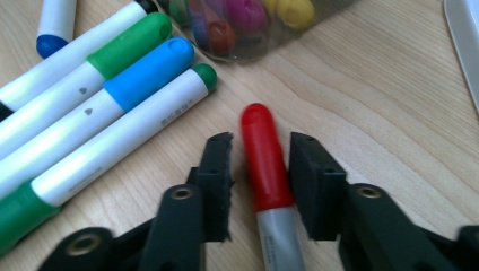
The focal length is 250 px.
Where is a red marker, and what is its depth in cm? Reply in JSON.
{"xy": [267, 169], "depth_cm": 8.8}
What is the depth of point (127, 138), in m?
0.10
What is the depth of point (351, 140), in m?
0.12
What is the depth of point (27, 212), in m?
0.09
